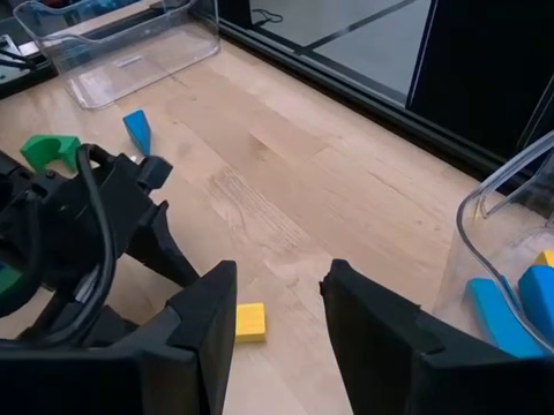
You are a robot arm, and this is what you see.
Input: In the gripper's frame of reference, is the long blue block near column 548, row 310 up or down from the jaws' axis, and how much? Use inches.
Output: 3.3 inches down
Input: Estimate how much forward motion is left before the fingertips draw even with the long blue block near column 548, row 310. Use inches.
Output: 3.9 inches
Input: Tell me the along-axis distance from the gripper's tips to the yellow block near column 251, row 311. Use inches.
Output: 5.2 inches
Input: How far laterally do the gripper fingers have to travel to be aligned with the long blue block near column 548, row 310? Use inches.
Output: 6.9 inches to the right
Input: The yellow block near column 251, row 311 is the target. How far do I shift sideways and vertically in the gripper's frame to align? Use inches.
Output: 0.4 inches to the left, 4.3 inches down
